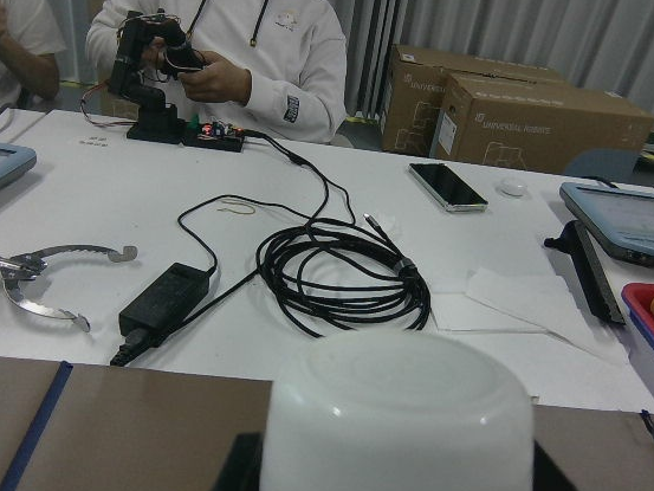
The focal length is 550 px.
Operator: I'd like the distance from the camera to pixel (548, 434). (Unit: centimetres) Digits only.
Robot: 43.3
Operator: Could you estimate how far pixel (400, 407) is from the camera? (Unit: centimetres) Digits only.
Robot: 10.8
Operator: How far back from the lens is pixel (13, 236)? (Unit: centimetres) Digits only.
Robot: 68.7
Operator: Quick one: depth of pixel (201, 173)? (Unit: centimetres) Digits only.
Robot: 89.6
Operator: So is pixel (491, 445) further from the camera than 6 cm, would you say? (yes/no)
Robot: yes
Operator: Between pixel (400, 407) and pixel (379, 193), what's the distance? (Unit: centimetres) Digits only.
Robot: 82.7
